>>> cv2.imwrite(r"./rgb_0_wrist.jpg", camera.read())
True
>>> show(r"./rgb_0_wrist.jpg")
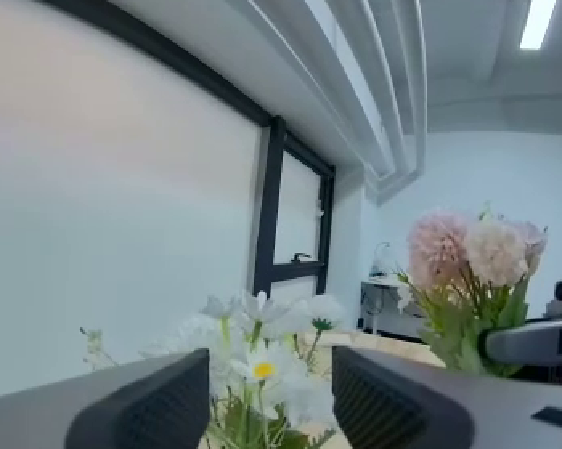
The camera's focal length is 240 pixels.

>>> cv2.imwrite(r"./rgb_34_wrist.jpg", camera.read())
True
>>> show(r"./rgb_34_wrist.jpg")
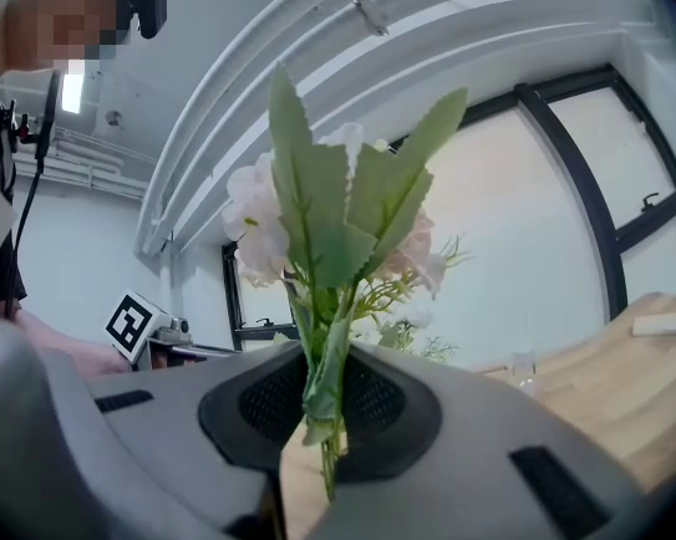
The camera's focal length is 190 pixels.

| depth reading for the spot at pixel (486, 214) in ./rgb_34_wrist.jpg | 75.2 cm |
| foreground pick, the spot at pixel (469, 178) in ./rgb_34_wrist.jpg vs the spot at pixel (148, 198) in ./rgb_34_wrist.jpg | the spot at pixel (469, 178) in ./rgb_34_wrist.jpg |
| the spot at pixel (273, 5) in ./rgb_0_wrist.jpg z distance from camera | 78.7 cm |
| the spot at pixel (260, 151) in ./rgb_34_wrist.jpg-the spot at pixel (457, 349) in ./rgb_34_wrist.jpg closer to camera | the spot at pixel (457, 349) in ./rgb_34_wrist.jpg |
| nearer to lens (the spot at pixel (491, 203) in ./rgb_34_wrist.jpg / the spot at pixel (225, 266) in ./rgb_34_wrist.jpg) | the spot at pixel (491, 203) in ./rgb_34_wrist.jpg |
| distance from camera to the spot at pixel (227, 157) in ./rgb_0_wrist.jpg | 113.1 cm |
